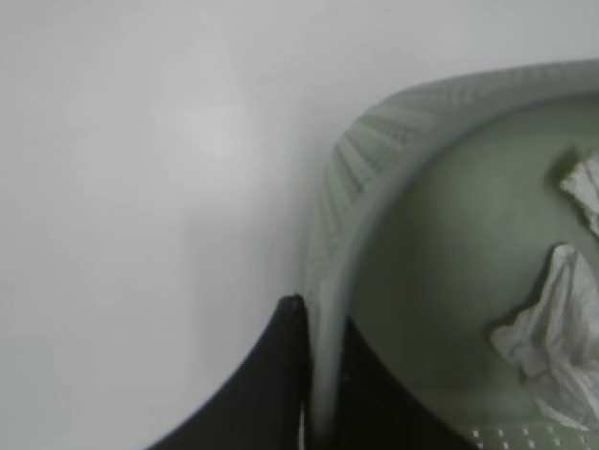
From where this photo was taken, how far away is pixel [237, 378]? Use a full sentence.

The distance from the camera to pixel [237, 378] is 8 cm.

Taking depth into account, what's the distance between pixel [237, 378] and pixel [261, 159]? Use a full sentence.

Between pixel [237, 378] and pixel [261, 159], the distance is 15 cm.

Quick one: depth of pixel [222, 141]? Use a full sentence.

In camera coordinates, pixel [222, 141] has a depth of 22 cm.

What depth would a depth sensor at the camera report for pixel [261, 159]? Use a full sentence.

Pixel [261, 159] is at a depth of 22 cm.

